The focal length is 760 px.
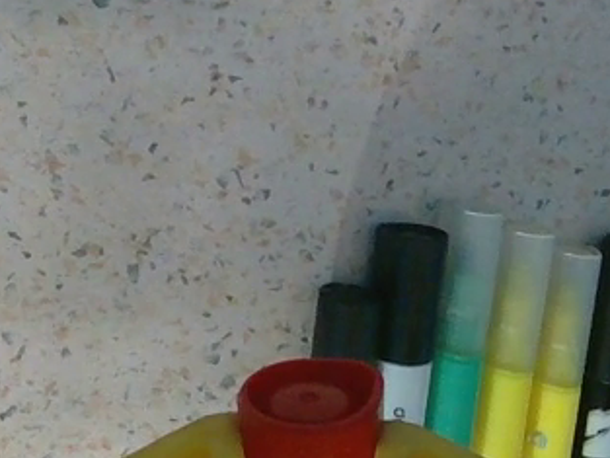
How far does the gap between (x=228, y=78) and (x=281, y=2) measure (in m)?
0.02

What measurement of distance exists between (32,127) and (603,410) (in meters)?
0.16

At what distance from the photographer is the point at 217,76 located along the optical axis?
0.525 ft

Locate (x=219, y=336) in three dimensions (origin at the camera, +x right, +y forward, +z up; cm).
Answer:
(-2.0, 17.6, -2.4)

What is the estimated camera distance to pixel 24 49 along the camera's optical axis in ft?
0.48

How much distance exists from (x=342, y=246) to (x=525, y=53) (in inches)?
2.57

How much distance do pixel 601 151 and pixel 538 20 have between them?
1.59 inches

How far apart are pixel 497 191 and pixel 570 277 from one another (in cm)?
2.8

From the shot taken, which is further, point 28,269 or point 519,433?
point 519,433

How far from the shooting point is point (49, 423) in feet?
0.55

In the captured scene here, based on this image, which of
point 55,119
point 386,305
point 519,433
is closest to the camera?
point 55,119

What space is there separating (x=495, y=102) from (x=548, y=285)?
48 millimetres

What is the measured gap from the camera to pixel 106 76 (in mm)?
152

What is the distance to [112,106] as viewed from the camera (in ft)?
0.51

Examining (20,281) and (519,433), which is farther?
(519,433)

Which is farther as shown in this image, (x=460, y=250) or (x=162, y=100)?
(x=460, y=250)

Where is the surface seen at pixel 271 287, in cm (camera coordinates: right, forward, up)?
(-0.8, 17.7, -1.3)

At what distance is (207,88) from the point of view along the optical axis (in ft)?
0.52

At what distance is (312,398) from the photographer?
0.288 ft

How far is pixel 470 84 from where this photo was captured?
0.18 meters

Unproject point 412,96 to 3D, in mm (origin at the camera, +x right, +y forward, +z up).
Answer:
(25, 177, 31)

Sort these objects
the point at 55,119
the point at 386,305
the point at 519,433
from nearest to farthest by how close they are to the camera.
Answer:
the point at 55,119
the point at 386,305
the point at 519,433

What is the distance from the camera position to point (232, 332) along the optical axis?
177 millimetres
